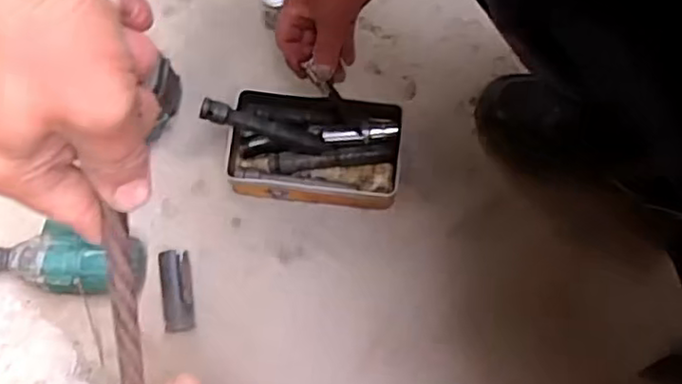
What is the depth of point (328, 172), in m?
0.631
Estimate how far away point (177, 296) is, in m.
0.616
